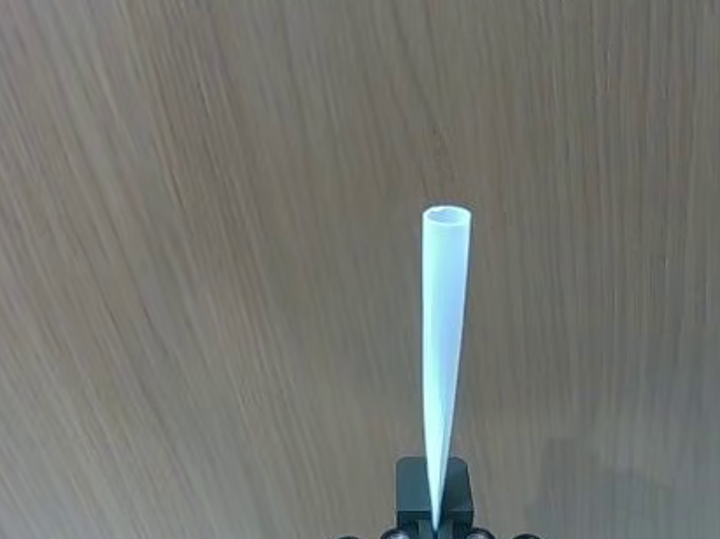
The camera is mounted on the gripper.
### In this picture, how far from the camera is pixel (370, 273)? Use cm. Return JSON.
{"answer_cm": 26.6}

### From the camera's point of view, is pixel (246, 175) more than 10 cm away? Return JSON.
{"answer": true}

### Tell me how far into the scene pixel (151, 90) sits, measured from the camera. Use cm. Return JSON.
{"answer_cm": 23.4}

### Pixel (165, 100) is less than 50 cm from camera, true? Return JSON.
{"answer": true}

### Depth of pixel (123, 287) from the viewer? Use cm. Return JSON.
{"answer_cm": 25.7}

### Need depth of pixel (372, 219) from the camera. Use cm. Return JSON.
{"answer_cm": 25.8}

